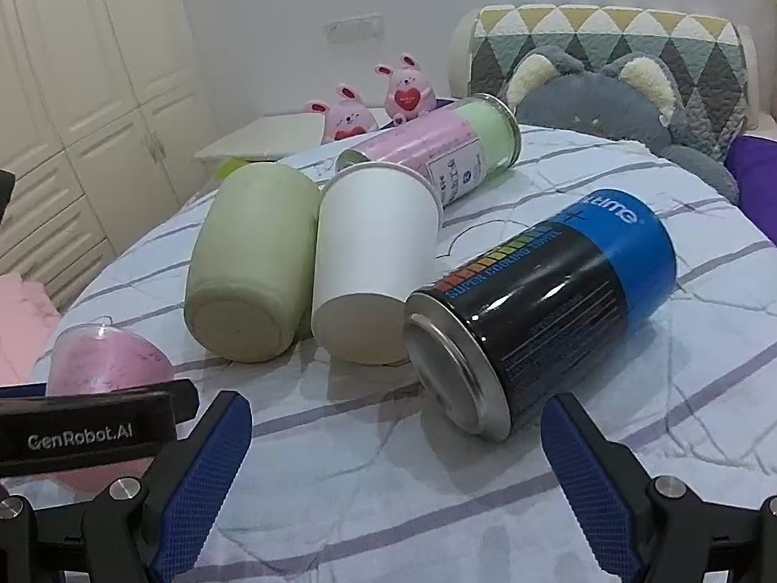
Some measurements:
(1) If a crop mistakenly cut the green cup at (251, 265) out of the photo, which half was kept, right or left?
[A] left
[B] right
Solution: B
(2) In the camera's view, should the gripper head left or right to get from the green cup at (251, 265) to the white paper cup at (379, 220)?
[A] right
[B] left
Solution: A
